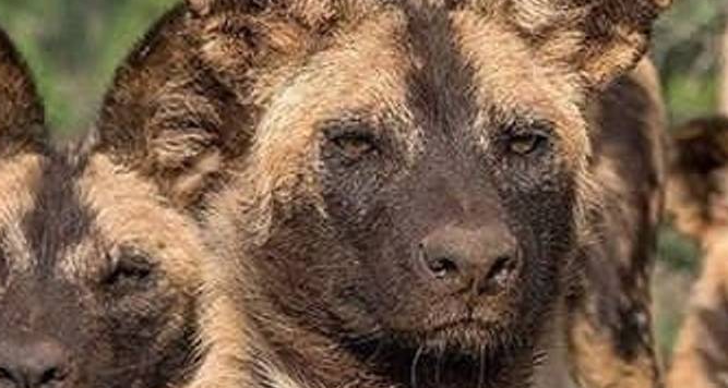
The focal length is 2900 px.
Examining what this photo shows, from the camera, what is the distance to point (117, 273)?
551cm

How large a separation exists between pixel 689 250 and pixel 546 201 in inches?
331

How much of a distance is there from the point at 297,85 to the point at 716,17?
10916 millimetres

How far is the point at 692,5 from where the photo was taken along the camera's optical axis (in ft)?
48.3

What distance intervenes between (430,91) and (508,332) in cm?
34

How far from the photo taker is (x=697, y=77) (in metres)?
16.5

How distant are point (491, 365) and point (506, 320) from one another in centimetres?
15

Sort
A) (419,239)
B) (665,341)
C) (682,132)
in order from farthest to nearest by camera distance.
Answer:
(665,341), (682,132), (419,239)

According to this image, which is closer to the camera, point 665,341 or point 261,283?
point 261,283

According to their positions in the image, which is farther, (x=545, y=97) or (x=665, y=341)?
(x=665, y=341)

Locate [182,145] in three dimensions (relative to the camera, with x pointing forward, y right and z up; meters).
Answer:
(5.60, -0.35, 0.09)

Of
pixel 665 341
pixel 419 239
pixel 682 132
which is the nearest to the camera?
pixel 419 239

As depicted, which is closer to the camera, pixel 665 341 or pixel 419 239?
pixel 419 239

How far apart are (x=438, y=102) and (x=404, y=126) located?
0.06 metres

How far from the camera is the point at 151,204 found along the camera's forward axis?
5.67 m

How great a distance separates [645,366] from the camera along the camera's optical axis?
6.48 m

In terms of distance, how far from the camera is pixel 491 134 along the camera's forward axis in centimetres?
390

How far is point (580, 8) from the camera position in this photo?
418cm

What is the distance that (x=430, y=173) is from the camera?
383 centimetres

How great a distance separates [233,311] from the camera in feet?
13.3

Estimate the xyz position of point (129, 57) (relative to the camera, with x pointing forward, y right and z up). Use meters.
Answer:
(5.60, -0.45, 0.26)

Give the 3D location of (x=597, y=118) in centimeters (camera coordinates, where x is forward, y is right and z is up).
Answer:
(629, 51, 16)

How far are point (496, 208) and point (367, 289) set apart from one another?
0.67 ft
